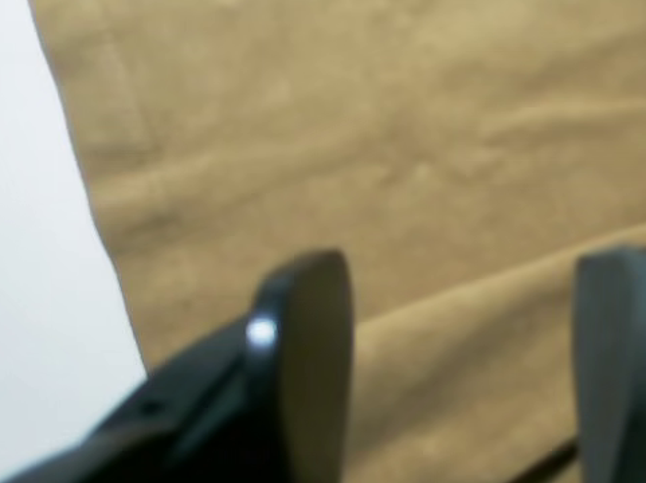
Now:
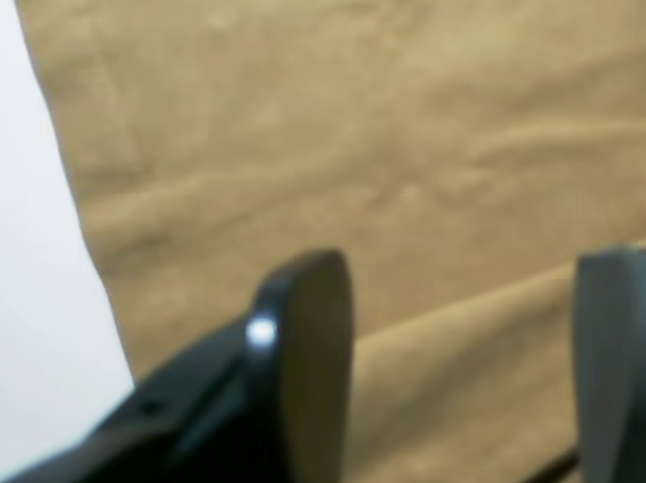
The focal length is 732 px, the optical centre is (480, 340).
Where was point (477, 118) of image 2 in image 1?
[488, 97]
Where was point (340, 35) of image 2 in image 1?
[350, 12]
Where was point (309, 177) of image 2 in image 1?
[319, 156]
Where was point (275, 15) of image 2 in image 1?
out of view
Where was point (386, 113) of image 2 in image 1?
[396, 91]
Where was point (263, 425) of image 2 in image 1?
on the gripper
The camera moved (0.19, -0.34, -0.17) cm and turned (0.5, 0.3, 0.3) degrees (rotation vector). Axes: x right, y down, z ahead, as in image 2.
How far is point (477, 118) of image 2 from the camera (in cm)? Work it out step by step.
Same point in image 1: (488, 97)
Lens distortion: small
Without the rotation = (488, 97) rotated by (-0.5, -0.3, -0.3) degrees = (483, 104)
Shift in y = 104 - 118 = -14 px
Pixels from centre = 104 - 340 = -236 px
Depth = (focal length * move down - pixels from centre * move ahead) / shift = (732 * (-0.34) - (-236) * (-0.17)) / (-14) = (-248.88 - 40.12) / (-14) = -289 / (-14) = 20.6 cm
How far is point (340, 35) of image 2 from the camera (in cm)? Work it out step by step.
Same point in image 1: (350, 12)
Lens distortion: small
Without the rotation = (350, 12) rotated by (-0.5, -0.3, -0.3) degrees = (345, 20)
Shift in y = 20 - 35 = -15 px
Pixels from centre = 20 - 340 = -320 px
Depth = (focal length * move down - pixels from centre * move ahead) / shift = (732 * (-0.34) - (-320) * (-0.17)) / (-15) = (-248.88 - 54.4) / (-15) = -303.28 / (-15) = 20.2 cm
